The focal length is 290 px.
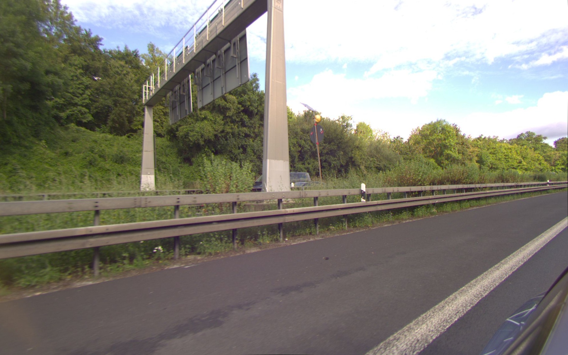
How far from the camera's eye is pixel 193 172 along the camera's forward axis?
2675 cm

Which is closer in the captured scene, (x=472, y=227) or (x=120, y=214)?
(x=120, y=214)

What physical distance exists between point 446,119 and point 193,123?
5541cm

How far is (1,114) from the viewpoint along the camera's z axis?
20973mm

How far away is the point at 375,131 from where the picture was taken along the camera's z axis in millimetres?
79015

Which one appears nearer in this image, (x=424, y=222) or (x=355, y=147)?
(x=424, y=222)

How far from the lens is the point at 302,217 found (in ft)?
24.0

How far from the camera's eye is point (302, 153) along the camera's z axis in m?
35.3

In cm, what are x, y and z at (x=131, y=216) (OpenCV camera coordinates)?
(-288, 79, 570)

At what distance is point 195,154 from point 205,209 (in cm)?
2166

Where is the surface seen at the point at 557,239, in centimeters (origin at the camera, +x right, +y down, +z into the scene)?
(666, 151, 706)

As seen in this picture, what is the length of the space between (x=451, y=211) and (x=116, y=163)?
23.7 meters

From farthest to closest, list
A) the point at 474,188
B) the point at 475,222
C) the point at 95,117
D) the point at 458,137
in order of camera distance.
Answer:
the point at 458,137 → the point at 95,117 → the point at 474,188 → the point at 475,222

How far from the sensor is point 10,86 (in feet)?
59.8

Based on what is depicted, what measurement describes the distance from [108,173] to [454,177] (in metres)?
24.0

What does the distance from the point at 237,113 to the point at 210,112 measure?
262cm

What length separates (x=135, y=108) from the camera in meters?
39.5

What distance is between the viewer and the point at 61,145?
24.3 meters

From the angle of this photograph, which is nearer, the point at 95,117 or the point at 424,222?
the point at 424,222

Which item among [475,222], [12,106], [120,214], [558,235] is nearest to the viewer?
[120,214]

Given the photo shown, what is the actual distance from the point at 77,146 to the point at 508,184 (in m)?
35.2

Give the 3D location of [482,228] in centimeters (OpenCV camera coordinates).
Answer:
(580, 150, 842)

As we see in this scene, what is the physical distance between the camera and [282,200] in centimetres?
752
